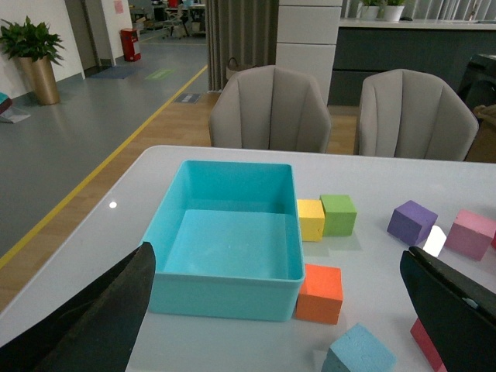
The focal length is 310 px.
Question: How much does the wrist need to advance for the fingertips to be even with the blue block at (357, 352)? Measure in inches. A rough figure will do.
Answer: Ignoring sideways offset, the blue block at (357, 352) is ahead of the fingertips along the approach axis by 5 in.

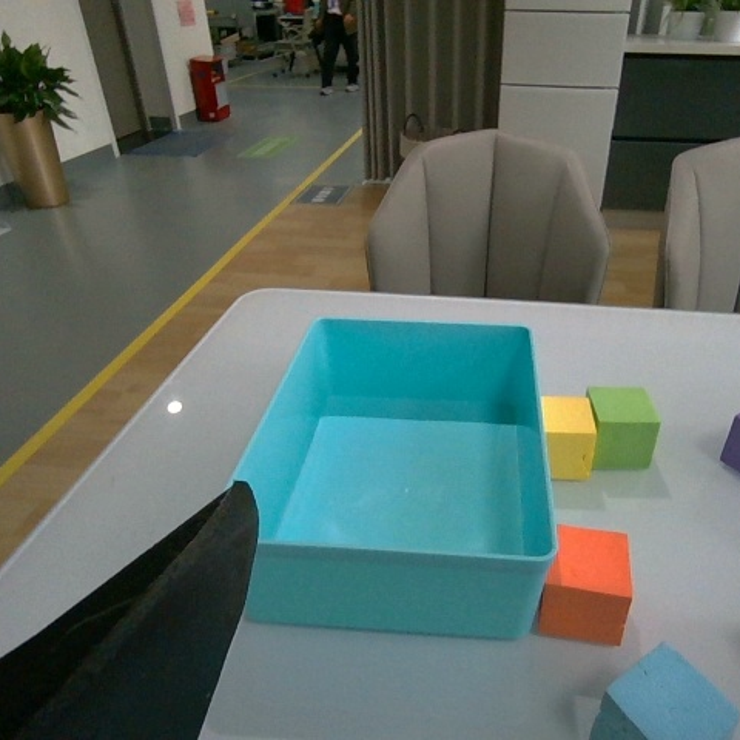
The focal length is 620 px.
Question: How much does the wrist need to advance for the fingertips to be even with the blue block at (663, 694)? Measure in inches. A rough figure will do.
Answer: Ignoring sideways offset, the blue block at (663, 694) is ahead of the fingertips along the approach axis by 6 in.

